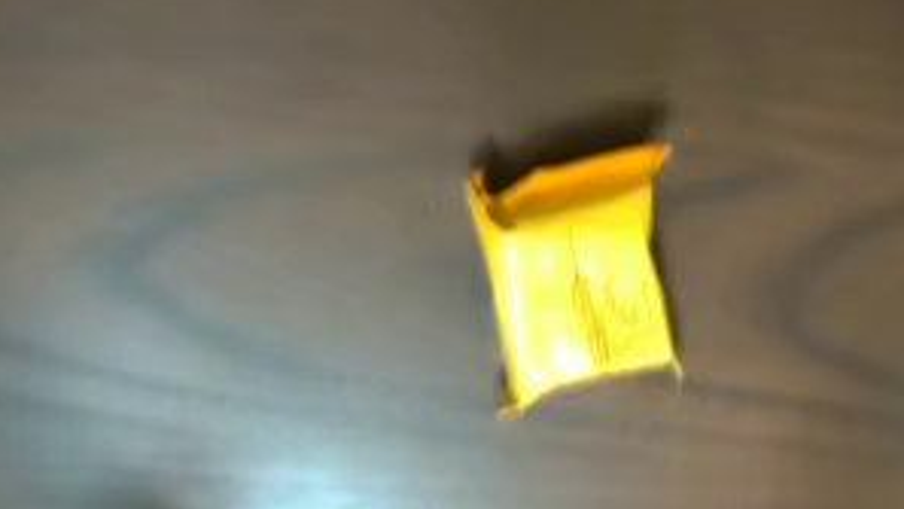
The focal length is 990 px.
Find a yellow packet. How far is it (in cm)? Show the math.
Location: (564, 227)
Edges: (567, 167), (601, 380)
Span in pixels = sqrt((601 - 567)**2 + (380 - 167)**2) = 216 px
Actual span ~ 6.4 cm
Depth = focal length * actual span / span in pixels = 990 * 6.4 / 216 = 29.3 cm
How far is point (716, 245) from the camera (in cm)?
30.8
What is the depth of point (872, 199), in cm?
30.7
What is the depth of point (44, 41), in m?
0.289
